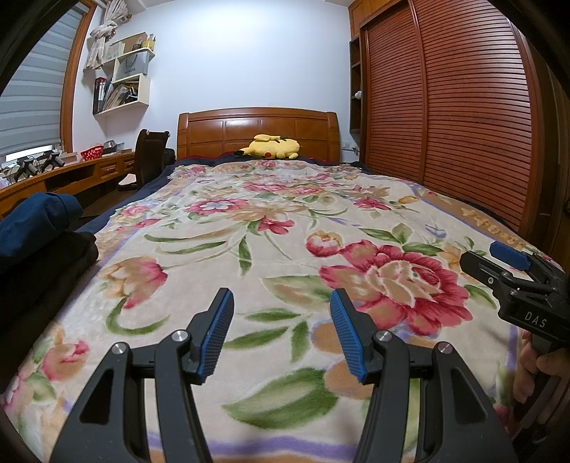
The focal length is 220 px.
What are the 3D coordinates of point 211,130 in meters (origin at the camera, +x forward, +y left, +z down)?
(1.659, 0.625, -0.918)

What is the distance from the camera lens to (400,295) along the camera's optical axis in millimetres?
281

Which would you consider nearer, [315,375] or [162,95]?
[315,375]

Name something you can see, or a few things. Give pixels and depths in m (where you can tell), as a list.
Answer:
- desk [71,175]
- slatted wooden wardrobe [445,107]: 0.721 m
- wooden headboard [257,132]: 1.725 m
- yellow plush toy [271,146]: 1.588 m
- chair [150,157]: 1.122 m
- floral blanket [285,221]: 0.562 m

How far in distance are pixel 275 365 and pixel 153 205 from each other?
2.486 ft

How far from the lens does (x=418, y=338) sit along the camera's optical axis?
7.68 inches

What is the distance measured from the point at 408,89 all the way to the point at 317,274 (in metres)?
1.356

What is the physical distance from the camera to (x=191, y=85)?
4.994 ft

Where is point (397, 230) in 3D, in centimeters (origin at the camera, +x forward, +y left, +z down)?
(50.6, -28.9, -1.6)

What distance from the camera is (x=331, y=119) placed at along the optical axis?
5.985 feet

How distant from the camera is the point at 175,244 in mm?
422

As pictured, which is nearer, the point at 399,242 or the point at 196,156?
the point at 399,242

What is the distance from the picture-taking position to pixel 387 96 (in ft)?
3.945

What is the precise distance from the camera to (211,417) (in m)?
0.128

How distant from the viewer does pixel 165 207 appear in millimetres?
681

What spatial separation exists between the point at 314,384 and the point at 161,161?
1.631 m

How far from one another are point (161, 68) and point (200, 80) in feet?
1.471

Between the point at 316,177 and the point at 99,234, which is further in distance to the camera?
the point at 316,177
